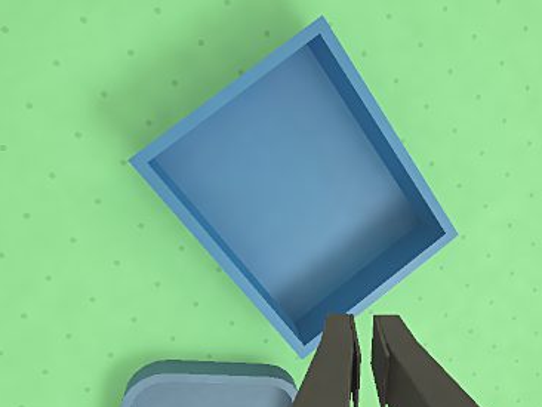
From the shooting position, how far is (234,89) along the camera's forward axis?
273 mm

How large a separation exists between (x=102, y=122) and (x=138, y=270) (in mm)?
100

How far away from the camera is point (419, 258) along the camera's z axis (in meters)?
0.311

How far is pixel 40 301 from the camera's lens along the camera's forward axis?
31.9 cm

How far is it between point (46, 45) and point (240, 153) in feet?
0.423

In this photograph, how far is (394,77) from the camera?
0.326 m

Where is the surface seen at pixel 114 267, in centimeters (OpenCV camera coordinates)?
(-10.4, 4.4, 32.2)

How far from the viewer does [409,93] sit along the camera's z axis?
0.330m

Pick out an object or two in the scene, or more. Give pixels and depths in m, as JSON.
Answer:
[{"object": "tray", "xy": [299, 188], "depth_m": 0.328}]

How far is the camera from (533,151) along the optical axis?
13.93 inches

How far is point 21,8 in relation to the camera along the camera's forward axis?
0.287 metres

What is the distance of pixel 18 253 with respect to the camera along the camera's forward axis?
31.2 cm

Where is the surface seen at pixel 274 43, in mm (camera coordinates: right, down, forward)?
(4, -105, 310)
